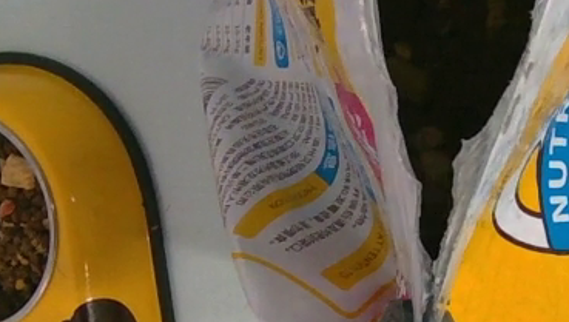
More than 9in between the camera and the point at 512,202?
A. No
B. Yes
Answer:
A. No
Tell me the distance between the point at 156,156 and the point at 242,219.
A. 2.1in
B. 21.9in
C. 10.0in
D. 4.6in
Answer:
C. 10.0in
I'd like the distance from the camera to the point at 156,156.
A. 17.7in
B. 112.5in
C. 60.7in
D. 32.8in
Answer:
A. 17.7in
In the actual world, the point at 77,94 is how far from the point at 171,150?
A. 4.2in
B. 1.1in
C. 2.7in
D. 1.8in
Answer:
C. 2.7in
